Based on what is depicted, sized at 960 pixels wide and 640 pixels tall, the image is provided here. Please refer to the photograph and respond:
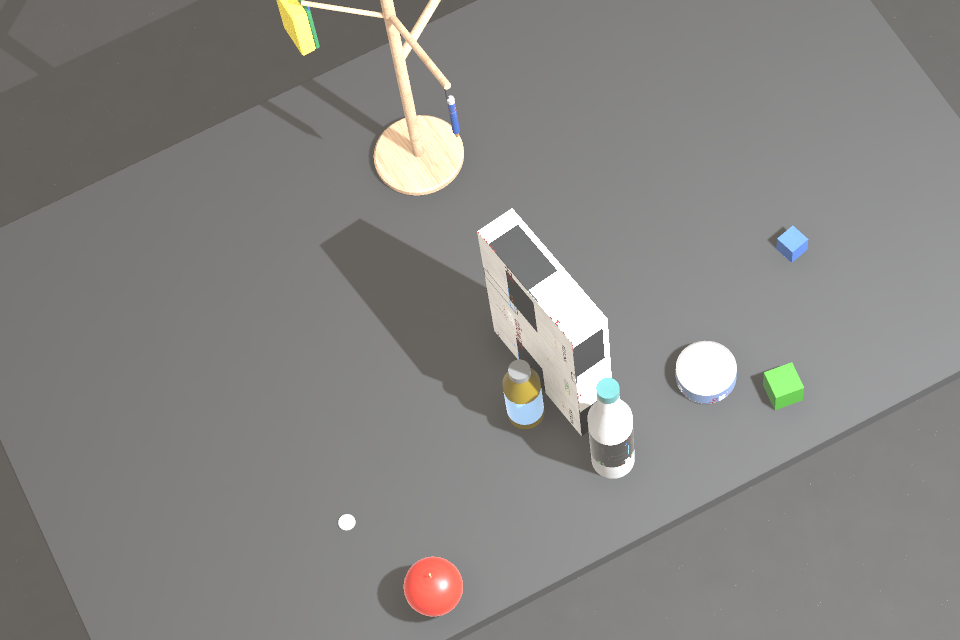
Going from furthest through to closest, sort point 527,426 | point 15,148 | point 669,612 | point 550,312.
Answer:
point 15,148 > point 669,612 > point 527,426 > point 550,312

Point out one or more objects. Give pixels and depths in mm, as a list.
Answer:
- sponge (299, 25): 2941 mm
- bottle (523, 395): 2965 mm

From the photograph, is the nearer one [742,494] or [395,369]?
[395,369]

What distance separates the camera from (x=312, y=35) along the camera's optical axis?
2.977 m

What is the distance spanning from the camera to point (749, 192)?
319.8 centimetres

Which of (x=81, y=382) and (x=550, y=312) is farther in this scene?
(x=81, y=382)

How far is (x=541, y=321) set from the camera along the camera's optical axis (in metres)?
2.853

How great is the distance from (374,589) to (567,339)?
46.2 cm

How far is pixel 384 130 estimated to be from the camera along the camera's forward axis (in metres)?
3.286

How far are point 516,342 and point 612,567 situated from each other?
0.781 metres

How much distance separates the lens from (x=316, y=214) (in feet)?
10.638

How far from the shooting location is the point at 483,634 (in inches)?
144.47

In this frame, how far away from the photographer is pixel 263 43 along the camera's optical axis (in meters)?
4.254

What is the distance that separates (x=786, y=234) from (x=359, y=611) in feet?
2.666

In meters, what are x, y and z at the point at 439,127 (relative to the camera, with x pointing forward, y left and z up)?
(3.277, 0.061, 0.289)

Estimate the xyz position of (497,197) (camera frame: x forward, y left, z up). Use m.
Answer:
(3.230, -0.026, 0.181)

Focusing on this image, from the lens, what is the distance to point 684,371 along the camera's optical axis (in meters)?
3.037

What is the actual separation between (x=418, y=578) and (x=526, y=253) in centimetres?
45.5
